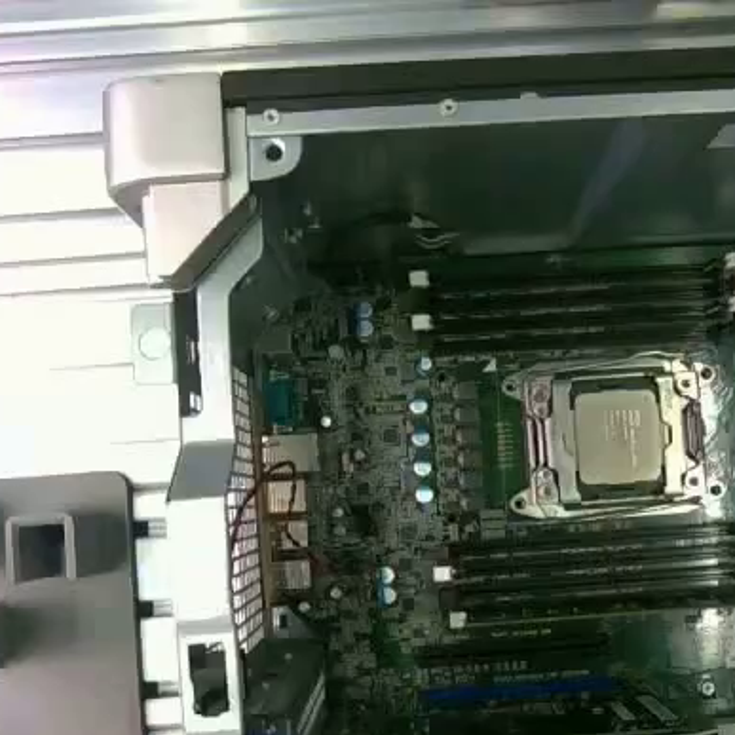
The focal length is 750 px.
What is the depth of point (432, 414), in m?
0.358
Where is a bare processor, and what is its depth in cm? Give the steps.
Pixel: (618, 430)
Endpoints: (616, 380), (624, 488)
Size in the image = √((624 - 616)² + (488 - 380)²) = 108 px
Physical size ≈ 5.1 cm
Depth = focal length × physical size / size in the image = 750 × 5.1 / 108 = 35.4 cm
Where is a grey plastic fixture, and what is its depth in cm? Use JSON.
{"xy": [86, 686], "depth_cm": 36.3}
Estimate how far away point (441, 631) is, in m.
0.354
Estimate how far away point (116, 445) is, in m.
0.373
